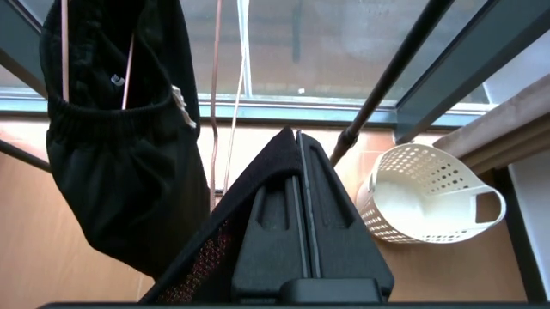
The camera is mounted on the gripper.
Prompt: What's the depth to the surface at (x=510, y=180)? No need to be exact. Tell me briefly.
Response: Close to 124 centimeters.

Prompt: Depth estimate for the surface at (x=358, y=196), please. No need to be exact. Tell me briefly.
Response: It's roughly 121 centimeters from the lens.

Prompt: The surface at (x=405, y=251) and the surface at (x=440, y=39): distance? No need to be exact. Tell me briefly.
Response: Somewhere around 86 centimeters.

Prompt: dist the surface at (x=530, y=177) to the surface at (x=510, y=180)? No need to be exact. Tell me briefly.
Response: approx 9 centimeters

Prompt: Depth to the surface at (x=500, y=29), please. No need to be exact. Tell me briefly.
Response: Roughly 77 centimeters.

